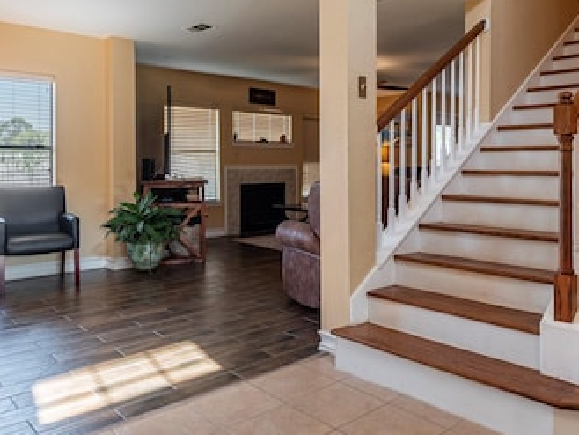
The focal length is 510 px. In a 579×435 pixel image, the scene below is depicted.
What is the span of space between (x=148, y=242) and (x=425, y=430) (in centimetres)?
388

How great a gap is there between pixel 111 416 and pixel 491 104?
10.8 feet

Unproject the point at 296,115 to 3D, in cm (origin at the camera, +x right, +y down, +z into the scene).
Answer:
(15, -184, 900)

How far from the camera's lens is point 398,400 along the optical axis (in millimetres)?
2542

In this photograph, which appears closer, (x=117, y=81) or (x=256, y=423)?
(x=256, y=423)

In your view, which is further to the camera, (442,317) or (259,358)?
(259,358)

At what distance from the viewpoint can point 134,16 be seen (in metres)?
4.75

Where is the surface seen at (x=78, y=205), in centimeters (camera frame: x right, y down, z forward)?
(-225, -16, 577)

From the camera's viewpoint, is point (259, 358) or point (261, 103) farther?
point (261, 103)

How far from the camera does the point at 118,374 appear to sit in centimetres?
297

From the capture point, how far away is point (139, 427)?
2396 millimetres

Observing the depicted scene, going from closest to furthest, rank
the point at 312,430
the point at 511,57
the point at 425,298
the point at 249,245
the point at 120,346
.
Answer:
the point at 312,430 < the point at 425,298 < the point at 120,346 < the point at 511,57 < the point at 249,245

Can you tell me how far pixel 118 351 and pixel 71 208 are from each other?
2.90 meters

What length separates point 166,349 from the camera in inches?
131

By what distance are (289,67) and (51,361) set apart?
5101mm

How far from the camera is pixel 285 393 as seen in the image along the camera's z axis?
267cm

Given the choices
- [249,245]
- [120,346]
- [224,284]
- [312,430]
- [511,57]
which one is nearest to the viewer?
[312,430]

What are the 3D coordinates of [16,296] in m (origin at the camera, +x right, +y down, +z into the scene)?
(-2.31, 0.65, 4.72)

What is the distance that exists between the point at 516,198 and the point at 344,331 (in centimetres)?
140

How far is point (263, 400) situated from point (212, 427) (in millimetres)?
308

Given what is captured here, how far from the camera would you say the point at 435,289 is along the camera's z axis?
2.97m

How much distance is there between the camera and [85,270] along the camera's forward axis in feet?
18.8

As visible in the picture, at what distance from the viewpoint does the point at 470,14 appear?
3906mm
